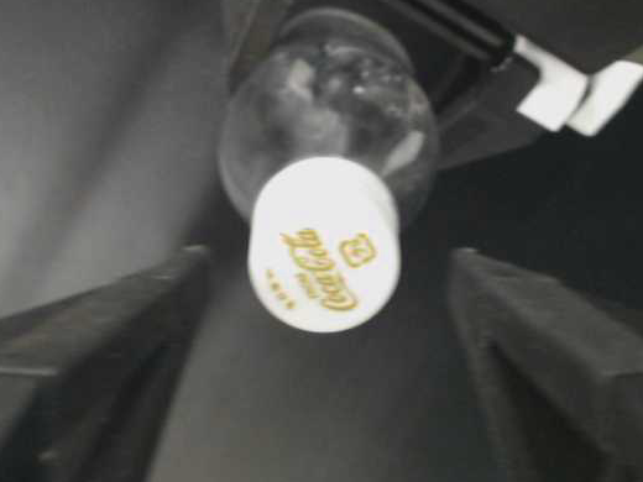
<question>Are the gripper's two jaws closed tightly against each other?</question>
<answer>No, the two jaws are wide apart.</answer>
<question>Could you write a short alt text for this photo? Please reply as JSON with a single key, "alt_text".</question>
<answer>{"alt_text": "A clear bottle with a white Coca-Cola cap, seen from the cap end between two open dark gripper jaws."}</answer>
<question>Not the pixel distance, the real one: how far is pixel (332, 103) from pixel (89, 249)?</question>
<answer>About 7.9 inches, straight-line.</answer>
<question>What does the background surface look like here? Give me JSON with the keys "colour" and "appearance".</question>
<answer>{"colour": "dark grey to black", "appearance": "plain and blurry, with soft shadows"}</answer>
<question>Find the distance between the bottle cap at pixel (324, 244) and pixel (366, 225).</question>
<answer>Best guess: 0.4 inches.</answer>
